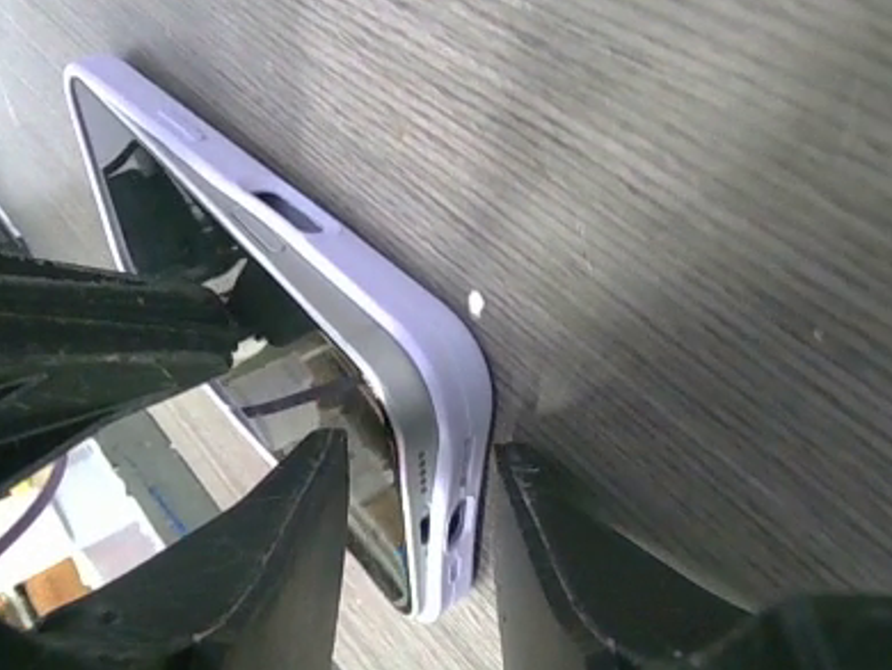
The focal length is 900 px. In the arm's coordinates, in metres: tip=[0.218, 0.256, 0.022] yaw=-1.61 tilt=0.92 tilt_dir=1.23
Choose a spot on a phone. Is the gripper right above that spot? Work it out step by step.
Phone: pixel (351, 348)
Going straight down, the gripper lands at: (416, 457)
Gap right in the picture ≈ -0.009 m
Gap up in the picture ≈ 0.020 m
Picture right, in the arm's axes = (cos(yaw), sin(yaw)) = (cos(-1.61), sin(-1.61)) = (-0.039, -0.999)
Picture up, in the arm's axes = (-sin(yaw), cos(yaw)) = (0.999, -0.039)
Move = gap right · picture right + gap up · picture up = -0.009 · (-0.039, -0.999) + 0.020 · (0.999, -0.039) = (0.020, 0.008) m
New position = tip + move = (0.218, 0.256) + (0.020, 0.008) = (0.238, 0.264) m
Length of the move = √(0.020² + 0.008²) = 0.022 m
Lined up (within 0.02 m)? 0.022 ≥ 0.02, so no
